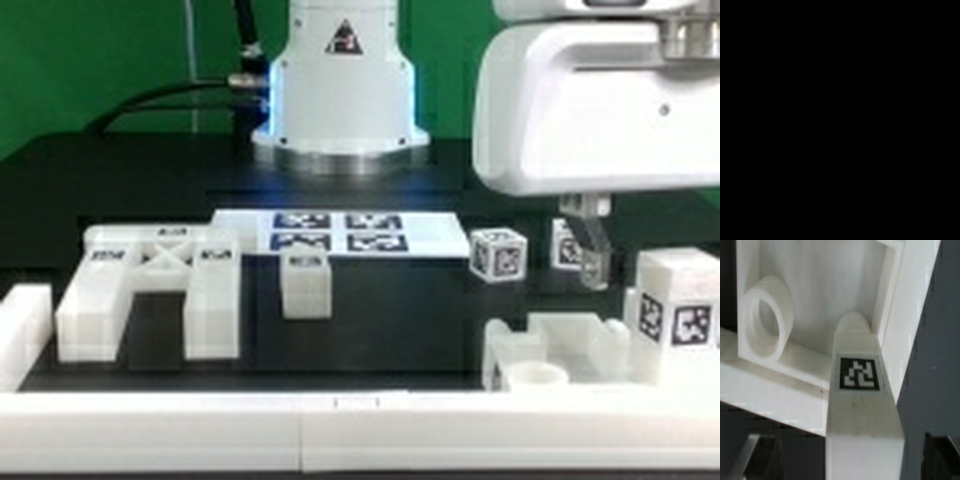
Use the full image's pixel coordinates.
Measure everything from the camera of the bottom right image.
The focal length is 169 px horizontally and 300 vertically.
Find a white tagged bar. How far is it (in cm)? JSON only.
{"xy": [857, 372], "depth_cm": 9.7}
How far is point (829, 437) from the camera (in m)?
0.07
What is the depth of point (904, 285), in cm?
11.5
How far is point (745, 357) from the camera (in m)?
0.13
